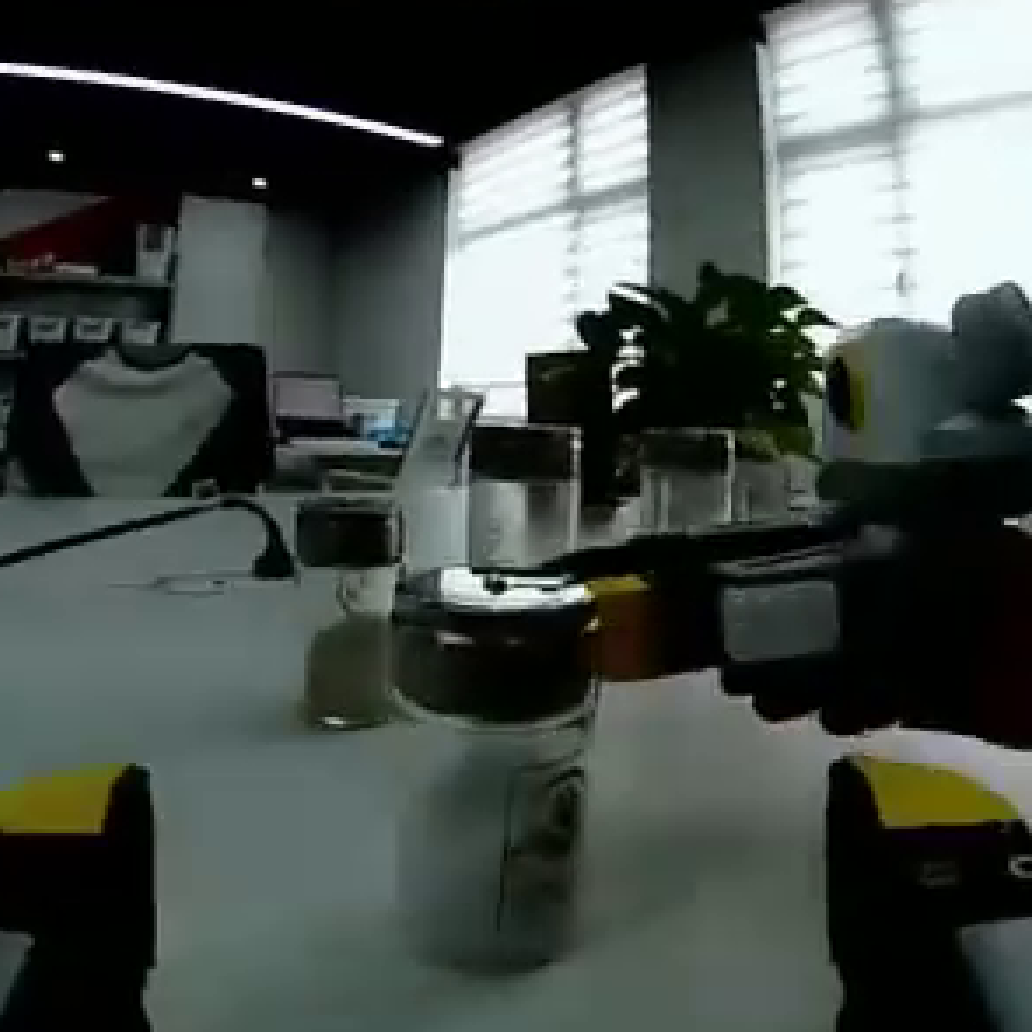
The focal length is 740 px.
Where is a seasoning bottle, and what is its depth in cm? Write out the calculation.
Position in the image: (522, 509)
Opposite edges: (470, 495), (575, 495)
Size in pixels = 575 - 470 = 105 px
Real size ≈ 4.9 cm
Distance = focal length × real size / size in pixels = 740 × 4.9 / 105 = 34.5 cm
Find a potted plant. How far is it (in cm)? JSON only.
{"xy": [725, 358], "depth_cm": 97.3}
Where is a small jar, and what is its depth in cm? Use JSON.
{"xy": [491, 645], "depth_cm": 13.5}
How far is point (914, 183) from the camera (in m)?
2.200
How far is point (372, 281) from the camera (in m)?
5.253
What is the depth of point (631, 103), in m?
3.329
